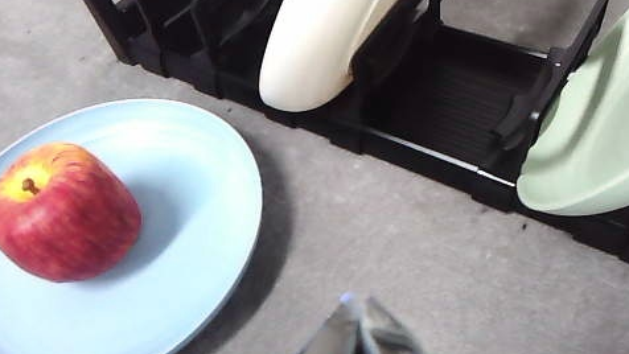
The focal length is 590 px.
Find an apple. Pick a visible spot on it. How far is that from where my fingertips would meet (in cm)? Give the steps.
Where the fingertips would meet: at (358, 316), depth ≈ 13.4 cm
Apple: at (60, 213), depth ≈ 29.9 cm
Ahead = object depth - fingertip depth = 29.9 - 13.4 = 16.5 cm
Right of the fingertips ≈ -15.0 cm
Down from the fingertips ≈ -2.0 cm
Straight-line distance = sqrt(ahead^2 + right^2 + down^2) = sqrt(16.5^2 + (-15.0)^2 + (-2.0)^2) = 22.4 cm
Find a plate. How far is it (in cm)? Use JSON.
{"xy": [126, 297], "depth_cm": 33.6}
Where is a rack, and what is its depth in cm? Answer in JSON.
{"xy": [442, 105], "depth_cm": 39.1}
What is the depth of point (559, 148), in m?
0.34
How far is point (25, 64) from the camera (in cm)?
47.6
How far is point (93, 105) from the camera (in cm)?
44.0
